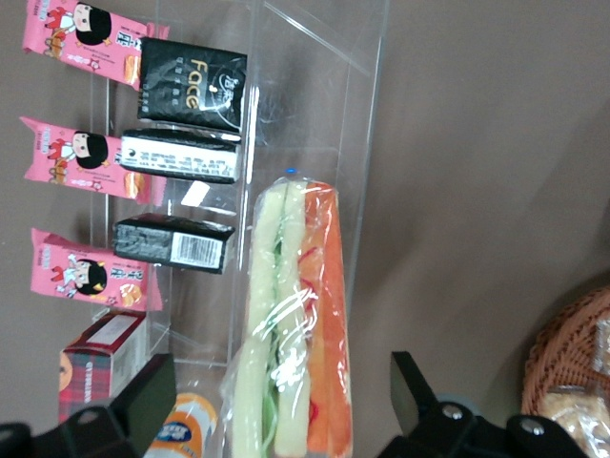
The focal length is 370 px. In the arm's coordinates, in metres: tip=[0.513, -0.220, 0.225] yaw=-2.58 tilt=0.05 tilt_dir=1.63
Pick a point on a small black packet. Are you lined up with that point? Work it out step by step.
Small black packet: at (192, 86)
Where the gripper would land: (286, 351)
Gap right in the image: about -0.068 m
Gap up in the image: about 0.132 m
Image right, in the arm's axes = (cos(yaw), sin(yaw)) = (cos(-2.58), sin(-2.58)) = (-0.846, -0.533)
Image up, in the arm's axes = (-sin(yaw), cos(yaw)) = (0.533, -0.846)
Move = gap right * image right + gap up * image up = -0.068 * (-0.846, -0.533) + 0.132 * (0.533, -0.846) = (0.128, -0.075) m
New position = tip + move = (0.513, -0.220) + (0.128, -0.075) = (0.641, -0.295) m
Length of the move = sqrt(0.128^2 + (-0.075)^2) = 0.148 m
Lined up (within 0.02 m)? 0.148 >= 0.02, so no
